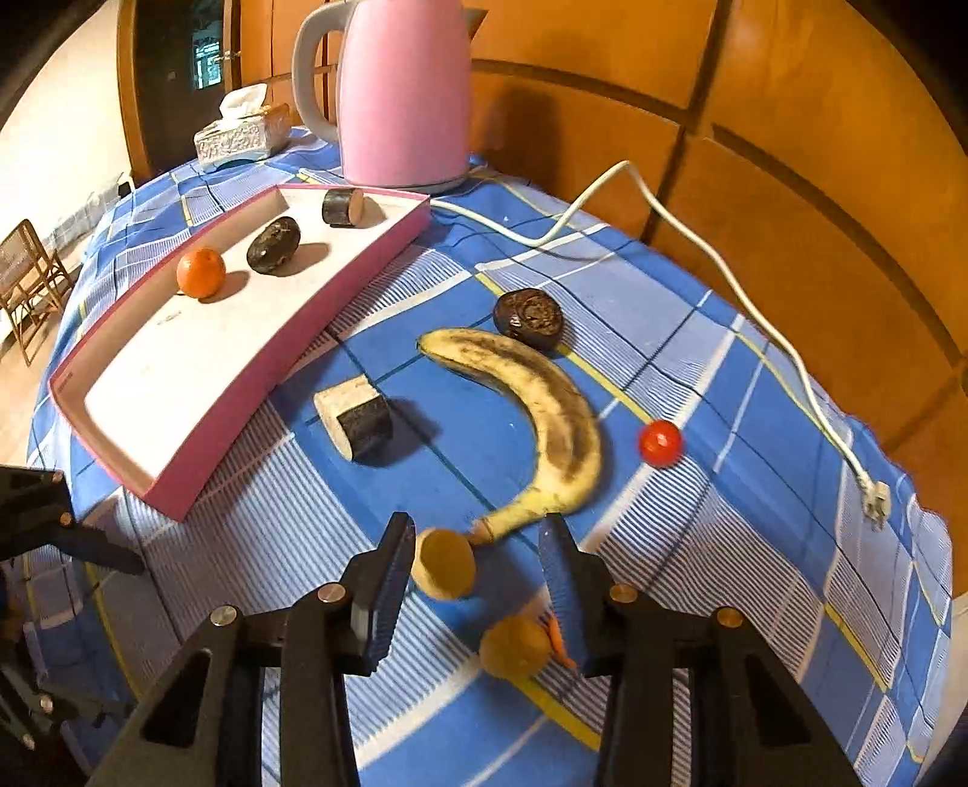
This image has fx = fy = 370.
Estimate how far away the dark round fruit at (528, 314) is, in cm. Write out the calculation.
True size: about 4.5 cm
Edge pixels: (497, 300), (564, 332)
Apparent size = sqrt((564 - 497)^2 + (332 - 300)^2) = 74 px
Distance from the camera = focal length * true size / apparent size = 370 * 4.5 / 74 = 22.5 cm
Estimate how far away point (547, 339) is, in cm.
21.1
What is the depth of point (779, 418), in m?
0.223
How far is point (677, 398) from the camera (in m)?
0.217
